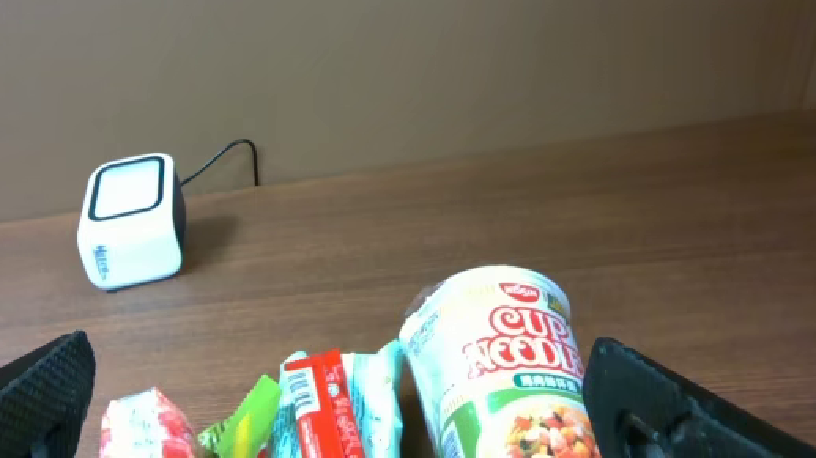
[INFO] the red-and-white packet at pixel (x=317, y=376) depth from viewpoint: 0.286 m
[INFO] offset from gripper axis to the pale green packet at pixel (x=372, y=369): 0.019 m right / 0.153 m down
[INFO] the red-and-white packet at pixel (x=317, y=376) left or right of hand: left
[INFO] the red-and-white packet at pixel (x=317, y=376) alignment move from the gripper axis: 0.013 m left / 0.152 m down
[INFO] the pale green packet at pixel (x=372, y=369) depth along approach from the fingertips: 0.148 m
